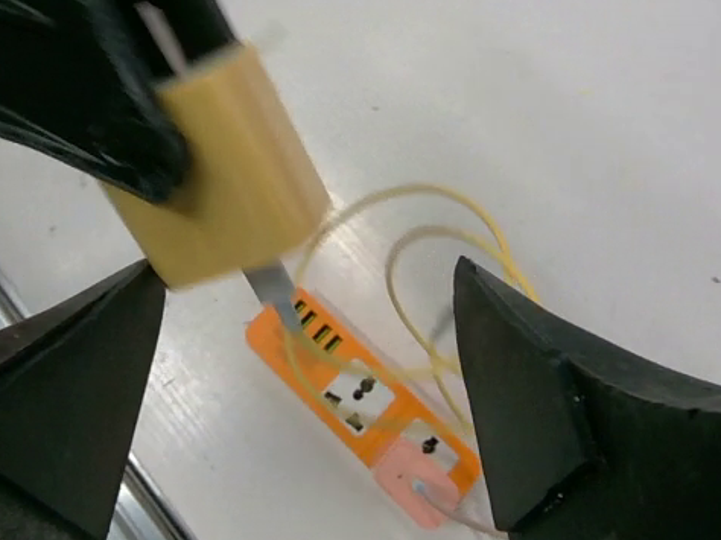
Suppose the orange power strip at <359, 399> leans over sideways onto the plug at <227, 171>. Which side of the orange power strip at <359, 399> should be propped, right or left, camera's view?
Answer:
left
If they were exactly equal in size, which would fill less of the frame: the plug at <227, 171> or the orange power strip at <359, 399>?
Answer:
the orange power strip
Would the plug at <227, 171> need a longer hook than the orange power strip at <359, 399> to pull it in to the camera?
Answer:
no
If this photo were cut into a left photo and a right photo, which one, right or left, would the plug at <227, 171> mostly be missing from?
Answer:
right
